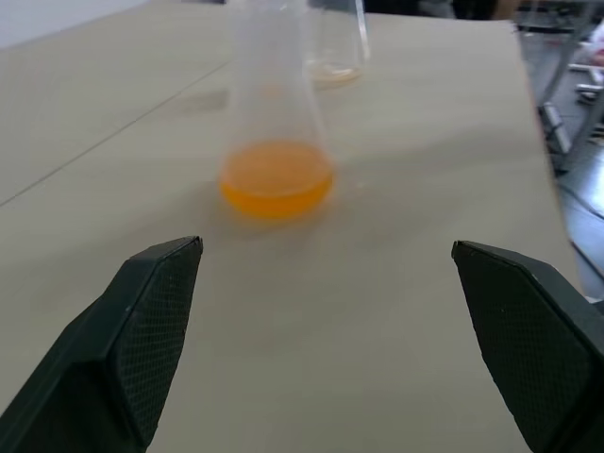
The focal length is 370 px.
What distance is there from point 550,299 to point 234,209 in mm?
206

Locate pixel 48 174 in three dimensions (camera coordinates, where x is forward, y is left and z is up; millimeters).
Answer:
(290, 199, 42)

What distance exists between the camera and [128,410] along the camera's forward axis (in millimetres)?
60

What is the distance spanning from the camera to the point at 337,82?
1.359 ft

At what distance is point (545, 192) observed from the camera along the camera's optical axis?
277 millimetres

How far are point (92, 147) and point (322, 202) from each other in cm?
21.3

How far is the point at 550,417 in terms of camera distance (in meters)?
0.062

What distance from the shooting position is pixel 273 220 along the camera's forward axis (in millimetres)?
242

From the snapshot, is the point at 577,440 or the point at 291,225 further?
the point at 291,225

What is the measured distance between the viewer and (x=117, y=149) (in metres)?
0.318

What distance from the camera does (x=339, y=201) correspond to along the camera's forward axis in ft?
0.842

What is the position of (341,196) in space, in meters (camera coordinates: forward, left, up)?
(0.261, -0.028, 0.022)

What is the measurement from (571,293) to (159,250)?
0.278 feet

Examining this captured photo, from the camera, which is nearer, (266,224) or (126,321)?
(126,321)

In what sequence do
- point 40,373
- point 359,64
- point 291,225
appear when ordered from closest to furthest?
point 40,373 < point 291,225 < point 359,64

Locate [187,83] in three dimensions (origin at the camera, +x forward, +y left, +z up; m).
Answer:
(0.422, 0.130, 0.165)

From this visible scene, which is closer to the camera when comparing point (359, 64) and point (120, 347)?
point (120, 347)

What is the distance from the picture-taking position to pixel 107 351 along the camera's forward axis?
0.056m

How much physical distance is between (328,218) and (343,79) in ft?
0.792

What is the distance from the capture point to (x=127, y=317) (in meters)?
0.061

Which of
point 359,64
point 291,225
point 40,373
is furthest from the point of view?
point 359,64
